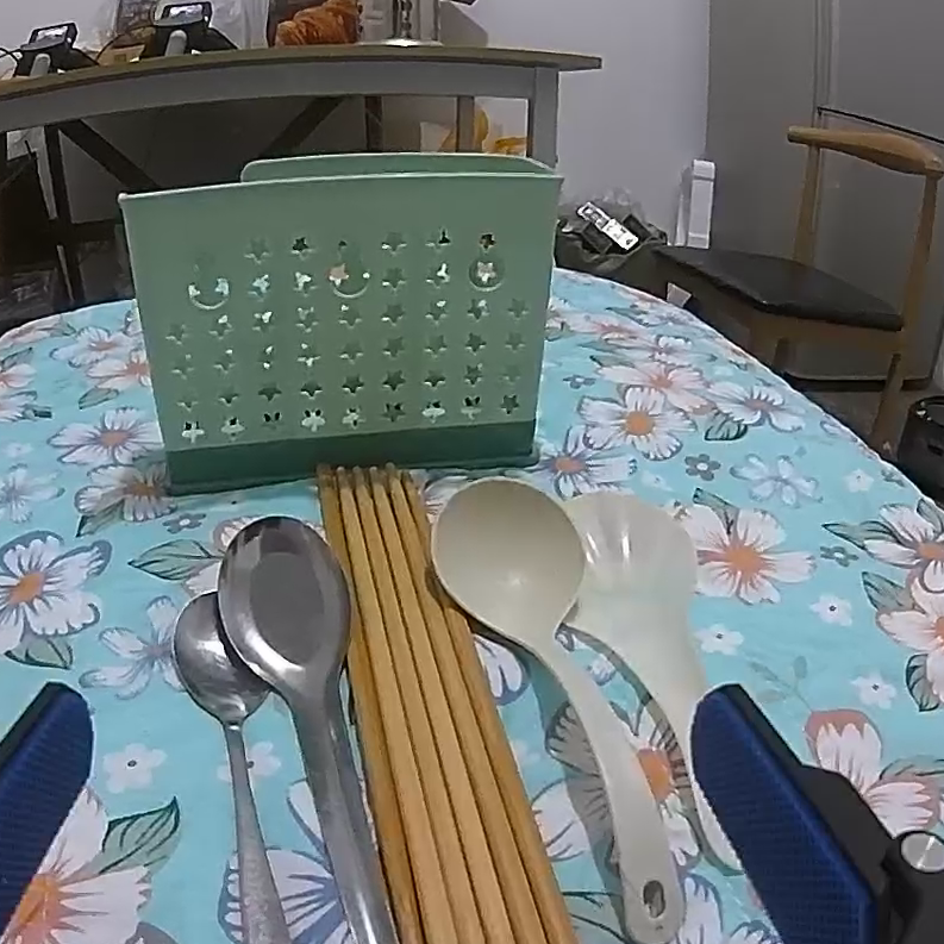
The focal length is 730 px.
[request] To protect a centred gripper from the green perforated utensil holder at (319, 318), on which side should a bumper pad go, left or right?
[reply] left
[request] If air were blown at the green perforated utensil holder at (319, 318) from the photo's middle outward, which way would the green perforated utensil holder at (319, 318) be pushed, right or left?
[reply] left
